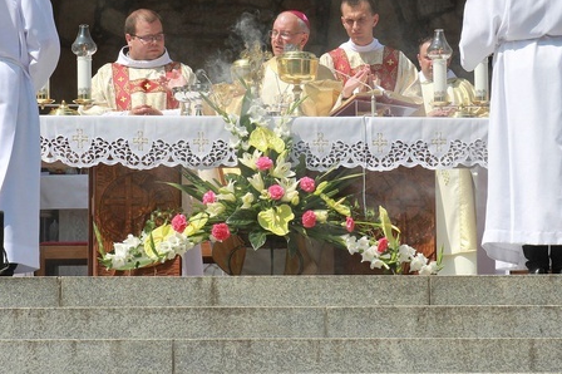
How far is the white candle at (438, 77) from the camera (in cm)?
1720.3
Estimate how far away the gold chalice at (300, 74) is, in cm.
1717.2
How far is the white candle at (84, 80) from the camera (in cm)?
1725.0
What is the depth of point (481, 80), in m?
17.437
